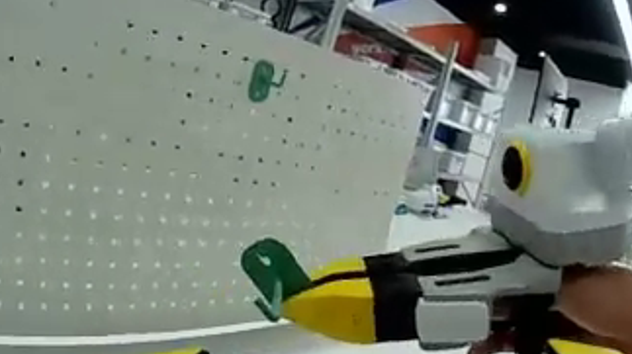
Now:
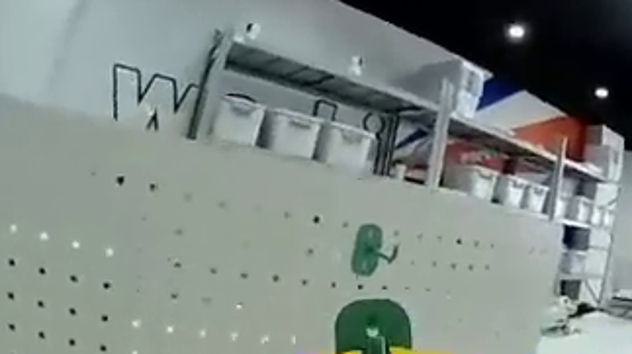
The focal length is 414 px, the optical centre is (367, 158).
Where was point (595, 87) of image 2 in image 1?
[496, 1]
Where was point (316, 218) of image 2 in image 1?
[221, 49]
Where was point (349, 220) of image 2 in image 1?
[248, 55]
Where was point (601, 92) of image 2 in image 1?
[500, 8]
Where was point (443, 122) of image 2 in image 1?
[338, 10]
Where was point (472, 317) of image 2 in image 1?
[343, 155]
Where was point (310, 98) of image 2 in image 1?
out of view
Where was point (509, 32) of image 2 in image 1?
out of view
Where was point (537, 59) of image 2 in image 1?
out of view
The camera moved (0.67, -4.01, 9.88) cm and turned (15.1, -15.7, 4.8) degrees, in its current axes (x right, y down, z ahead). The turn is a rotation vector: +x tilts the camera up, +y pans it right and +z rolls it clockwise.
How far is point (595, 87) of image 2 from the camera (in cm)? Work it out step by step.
Same point in image 1: (496, 1)
Lens distortion: too large to triangulate
Estimated depth ~ 415.7 cm
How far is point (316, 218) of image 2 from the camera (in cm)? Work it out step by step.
Same point in image 1: (221, 49)
Lens distortion: too large to triangulate
Estimated depth ~ 32.7 cm
